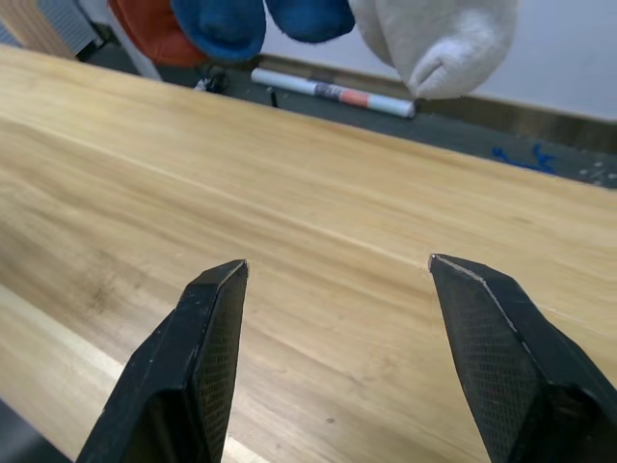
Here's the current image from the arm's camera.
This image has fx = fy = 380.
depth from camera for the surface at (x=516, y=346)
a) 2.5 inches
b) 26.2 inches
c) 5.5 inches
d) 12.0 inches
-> a
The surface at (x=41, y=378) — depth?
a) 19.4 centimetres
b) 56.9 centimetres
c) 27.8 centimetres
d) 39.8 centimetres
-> c
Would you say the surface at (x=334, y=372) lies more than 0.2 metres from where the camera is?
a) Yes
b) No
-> a
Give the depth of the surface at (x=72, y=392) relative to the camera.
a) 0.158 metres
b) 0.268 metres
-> b
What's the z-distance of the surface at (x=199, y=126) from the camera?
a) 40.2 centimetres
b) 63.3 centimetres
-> a
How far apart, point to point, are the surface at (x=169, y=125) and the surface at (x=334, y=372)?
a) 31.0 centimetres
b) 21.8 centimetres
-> a
